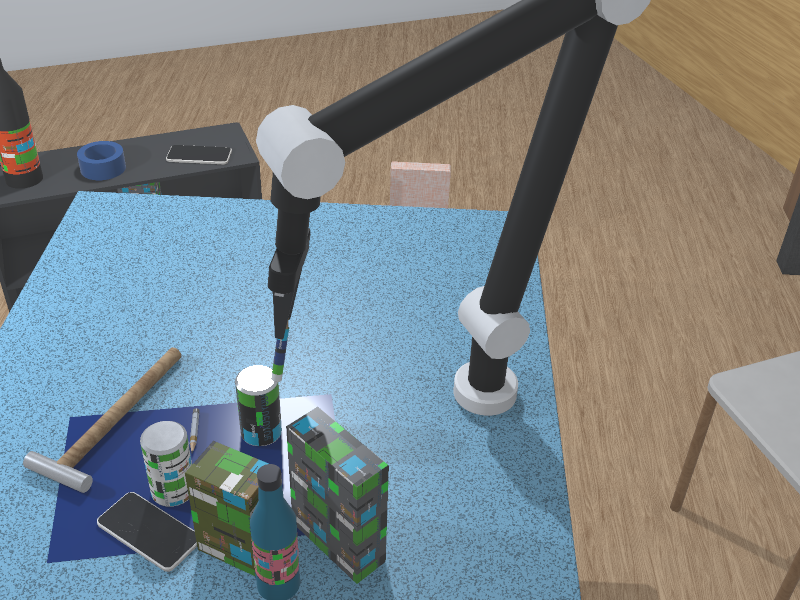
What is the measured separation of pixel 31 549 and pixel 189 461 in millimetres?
250

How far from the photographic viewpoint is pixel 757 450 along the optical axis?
2.666 meters

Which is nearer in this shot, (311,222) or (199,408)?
(199,408)

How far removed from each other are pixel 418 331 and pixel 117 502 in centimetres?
61.5

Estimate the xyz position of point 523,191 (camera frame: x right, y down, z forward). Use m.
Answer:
(0.178, -0.157, 1.363)

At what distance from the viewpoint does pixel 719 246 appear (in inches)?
135.50

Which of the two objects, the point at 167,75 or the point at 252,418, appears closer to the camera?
the point at 252,418

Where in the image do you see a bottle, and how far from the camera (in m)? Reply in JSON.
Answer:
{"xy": [274, 538], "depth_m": 1.202}

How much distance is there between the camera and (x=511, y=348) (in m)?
1.501

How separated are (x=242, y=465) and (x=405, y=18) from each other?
4.067 m

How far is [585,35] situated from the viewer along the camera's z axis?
1.227 metres

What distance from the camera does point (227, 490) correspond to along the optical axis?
1224mm

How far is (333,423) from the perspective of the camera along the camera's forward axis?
49.93 inches

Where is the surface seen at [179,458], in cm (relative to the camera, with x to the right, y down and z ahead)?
(-31.6, 22.7, 135.4)

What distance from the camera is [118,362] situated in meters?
1.650

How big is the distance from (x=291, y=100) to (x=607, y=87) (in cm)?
147.6

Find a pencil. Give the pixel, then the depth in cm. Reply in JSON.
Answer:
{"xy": [194, 429], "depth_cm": 151.8}

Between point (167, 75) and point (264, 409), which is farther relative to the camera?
point (167, 75)

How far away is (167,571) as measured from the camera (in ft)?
4.328
